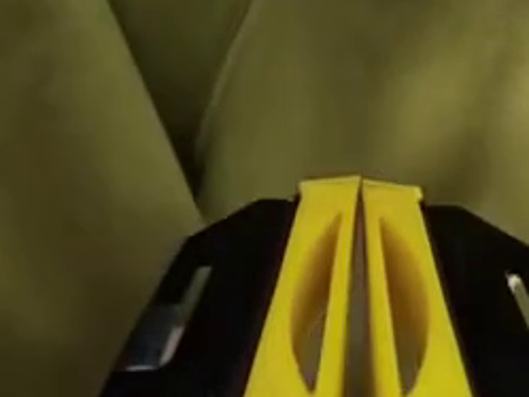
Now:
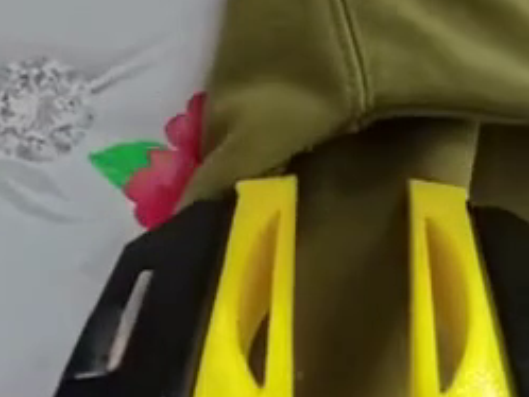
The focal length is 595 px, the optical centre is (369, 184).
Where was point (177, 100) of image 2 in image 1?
hidden
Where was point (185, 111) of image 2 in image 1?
hidden
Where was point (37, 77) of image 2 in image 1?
hidden
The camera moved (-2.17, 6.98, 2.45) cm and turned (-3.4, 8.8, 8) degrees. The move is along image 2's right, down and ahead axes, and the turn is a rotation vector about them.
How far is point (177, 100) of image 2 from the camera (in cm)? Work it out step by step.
Match in image 1: hidden, so can't triangulate
Depth ≈ 16.8 cm
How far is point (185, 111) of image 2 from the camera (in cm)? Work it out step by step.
Match in image 1: hidden, so can't triangulate
Depth ≈ 16.8 cm
